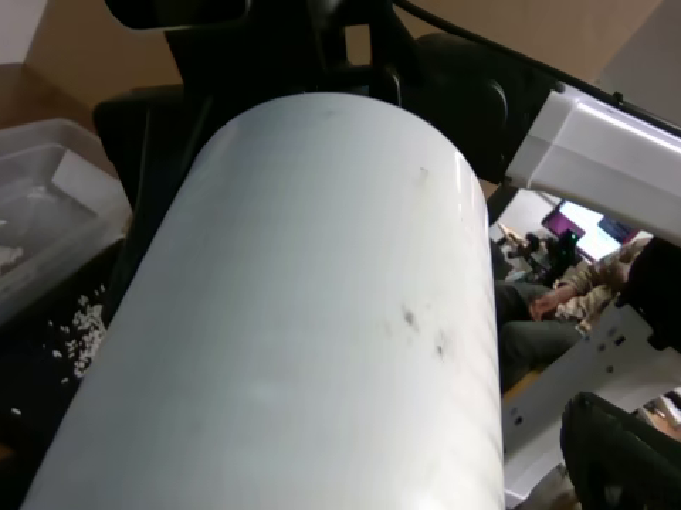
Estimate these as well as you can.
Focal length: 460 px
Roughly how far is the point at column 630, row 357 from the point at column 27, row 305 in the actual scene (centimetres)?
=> 50.4 centimetres
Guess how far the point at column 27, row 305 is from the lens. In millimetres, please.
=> 423 millimetres
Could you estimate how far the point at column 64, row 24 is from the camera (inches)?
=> 31.1 inches
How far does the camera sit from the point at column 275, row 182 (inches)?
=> 3.3 inches
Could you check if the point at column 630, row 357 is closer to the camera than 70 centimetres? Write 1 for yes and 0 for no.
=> 1
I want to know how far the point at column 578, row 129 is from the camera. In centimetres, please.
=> 22.5 centimetres
